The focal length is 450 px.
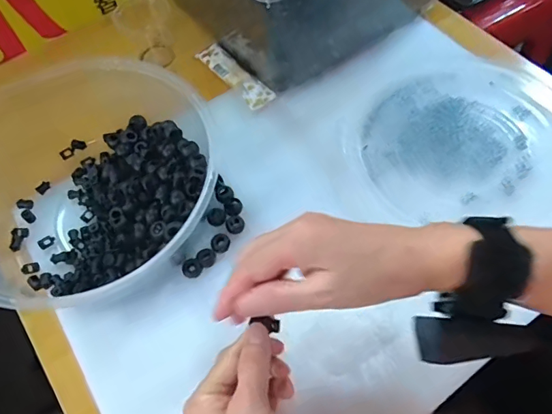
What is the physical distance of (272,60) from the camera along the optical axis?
0.53 meters

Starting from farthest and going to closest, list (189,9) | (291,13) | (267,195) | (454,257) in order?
(189,9), (291,13), (267,195), (454,257)

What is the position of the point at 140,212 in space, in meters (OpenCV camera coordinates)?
(-0.128, 0.005, 0.425)

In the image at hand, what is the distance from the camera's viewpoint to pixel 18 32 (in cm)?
58.4

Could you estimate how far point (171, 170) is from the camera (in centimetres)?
43.4

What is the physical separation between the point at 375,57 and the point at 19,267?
45.1cm

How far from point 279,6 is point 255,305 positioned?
376mm

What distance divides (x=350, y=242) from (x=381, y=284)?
0.109 feet

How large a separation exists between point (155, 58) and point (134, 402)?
40.3 cm

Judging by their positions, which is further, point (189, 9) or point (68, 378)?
point (189, 9)

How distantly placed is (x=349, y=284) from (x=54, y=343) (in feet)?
0.92

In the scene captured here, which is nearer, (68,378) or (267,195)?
(68,378)

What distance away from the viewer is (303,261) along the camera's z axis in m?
0.29

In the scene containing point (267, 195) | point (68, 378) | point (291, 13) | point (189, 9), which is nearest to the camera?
point (68, 378)

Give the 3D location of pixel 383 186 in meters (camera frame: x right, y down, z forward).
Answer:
(0.109, -0.020, 0.455)

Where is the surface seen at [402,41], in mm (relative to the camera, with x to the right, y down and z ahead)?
(158, -207, 560)

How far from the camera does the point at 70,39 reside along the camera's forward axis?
63.0 centimetres

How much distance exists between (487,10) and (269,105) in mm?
513

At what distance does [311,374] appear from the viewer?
1.235 ft

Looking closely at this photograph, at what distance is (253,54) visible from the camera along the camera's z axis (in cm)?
54.8

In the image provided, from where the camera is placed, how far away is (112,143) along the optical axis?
479mm

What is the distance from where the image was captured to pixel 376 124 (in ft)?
1.63

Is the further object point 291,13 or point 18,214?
point 291,13
